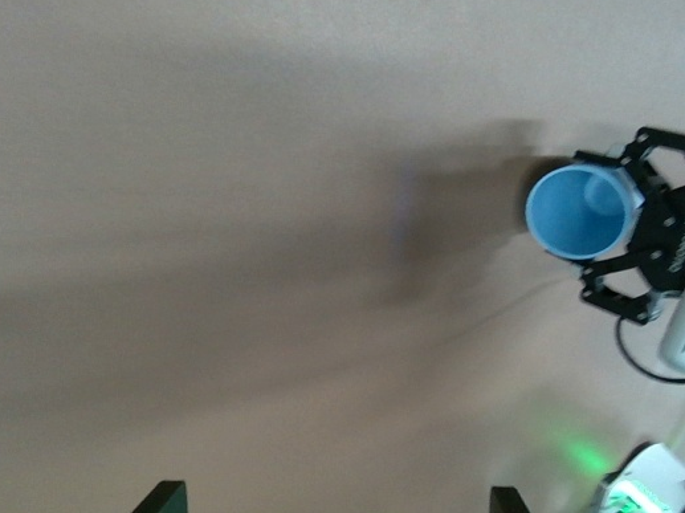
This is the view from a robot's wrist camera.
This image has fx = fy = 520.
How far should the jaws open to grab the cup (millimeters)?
88 millimeters
